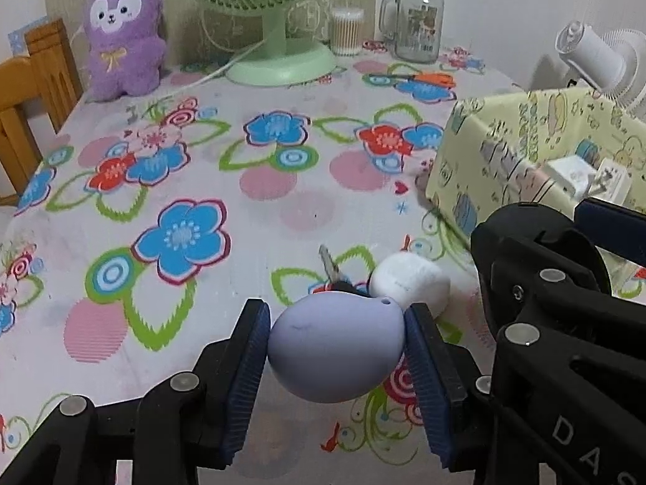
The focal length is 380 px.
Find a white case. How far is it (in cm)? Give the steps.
Position in the image: (410, 278)
Opposite edges: (375, 267), (449, 297)
Apparent size = √((449 - 375)² + (297 - 267)²) = 80 px
Actual size ≈ 5.3 cm
Depth = focal length · actual size / apparent size = 380 · 5.3 / 80 = 25.2 cm
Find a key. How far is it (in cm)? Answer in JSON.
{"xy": [329, 265], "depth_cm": 27.5}
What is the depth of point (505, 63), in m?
0.789
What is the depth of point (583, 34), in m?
0.598
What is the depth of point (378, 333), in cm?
10.5
